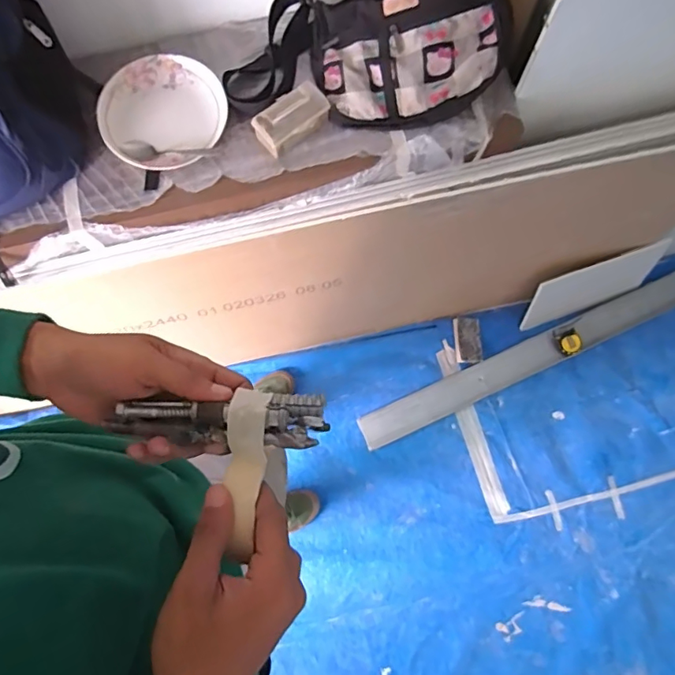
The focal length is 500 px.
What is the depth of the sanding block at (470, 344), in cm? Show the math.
Endpoints: (464, 316), (470, 365)
True size ~ 14.6 cm
Size in the image = sqrt((470 - 464)**2 + (365 - 316)**2) = 49 px
Depth = focal length * true size / size in the image = 500 * 14.6 / 49 = 149.0 cm
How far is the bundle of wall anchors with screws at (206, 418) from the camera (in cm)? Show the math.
Endpoints: (110, 418), (329, 423)
True size ~ 14.4 cm
Size in the image = sqrt((329 - 110)**2 + (423 - 418)**2) = 219 px
Depth = focal length * true size / size in the image = 500 * 14.4 / 219 = 32.9 cm
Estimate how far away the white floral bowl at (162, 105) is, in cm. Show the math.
Endpoints: (96, 112), (228, 112)
True size ~ 23.1 cm
Size in the image = 228 - 96 = 132 px
Depth = focal length * true size / size in the image = 500 * 23.1 / 132 = 87.5 cm
